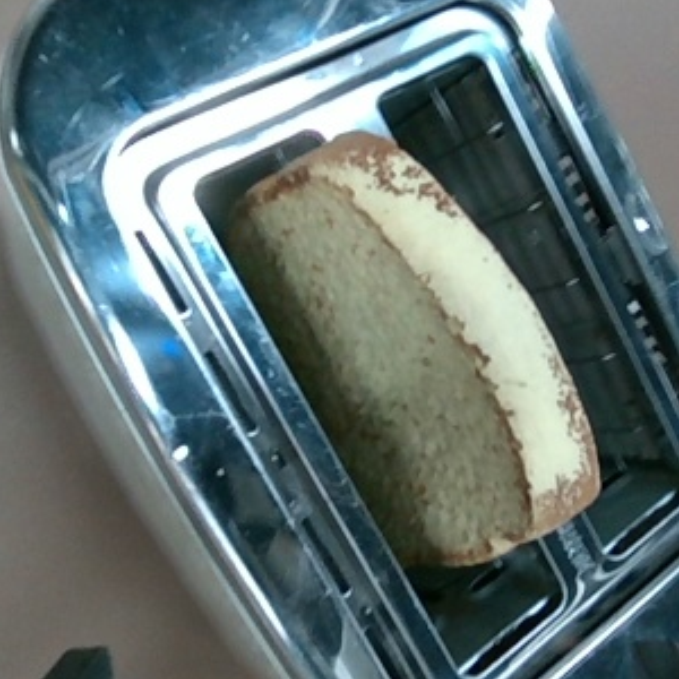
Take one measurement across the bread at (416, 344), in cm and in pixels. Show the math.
True size ≈ 9.6 cm
Endpoints: (310, 153), (527, 542)
Apparent size = √((527 − 310)² + (542 − 153)²) = 445 px
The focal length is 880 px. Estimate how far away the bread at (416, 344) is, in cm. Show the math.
Depth = focal length × true size / apparent size = 880 × 9.6 / 445 = 19.0 cm
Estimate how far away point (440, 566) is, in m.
0.233
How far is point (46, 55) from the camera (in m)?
0.187
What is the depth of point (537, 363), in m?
0.175
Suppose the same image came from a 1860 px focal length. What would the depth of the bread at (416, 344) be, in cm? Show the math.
Depth = focal length × true size / apparent size = 1860 × 9.6 / 445 = 40.1 cm
